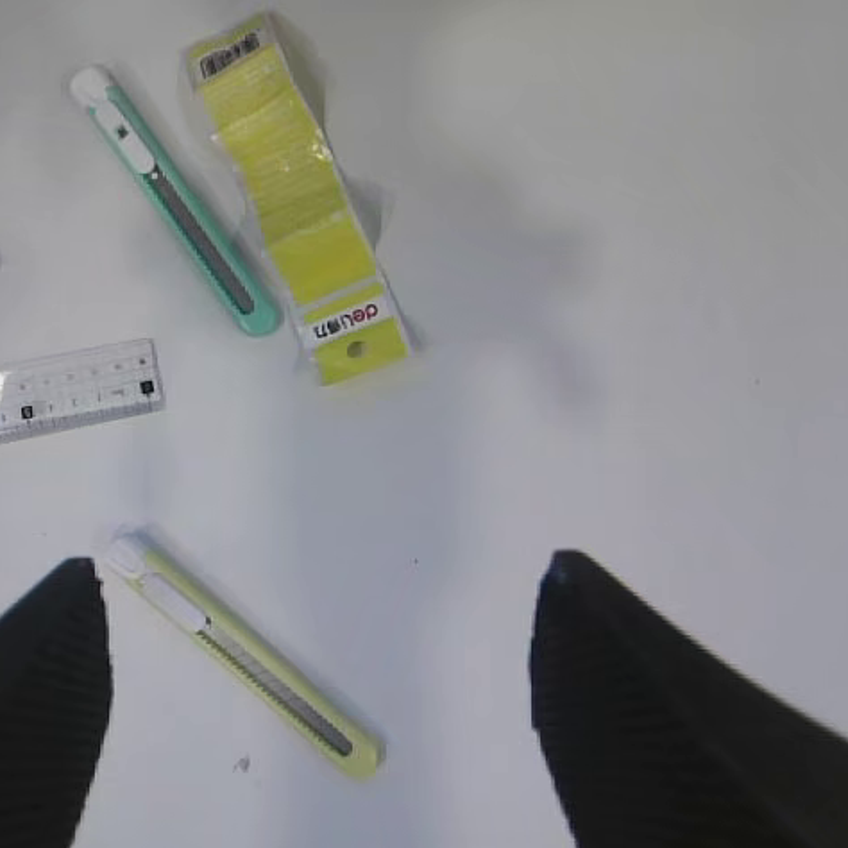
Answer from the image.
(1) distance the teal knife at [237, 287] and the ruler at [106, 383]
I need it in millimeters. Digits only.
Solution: 67
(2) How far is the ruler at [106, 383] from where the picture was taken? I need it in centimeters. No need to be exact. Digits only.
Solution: 35
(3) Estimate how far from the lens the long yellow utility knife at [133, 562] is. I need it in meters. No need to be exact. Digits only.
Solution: 0.34
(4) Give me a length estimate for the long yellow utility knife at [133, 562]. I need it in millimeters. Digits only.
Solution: 129
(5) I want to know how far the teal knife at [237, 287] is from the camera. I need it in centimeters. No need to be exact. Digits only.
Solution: 34
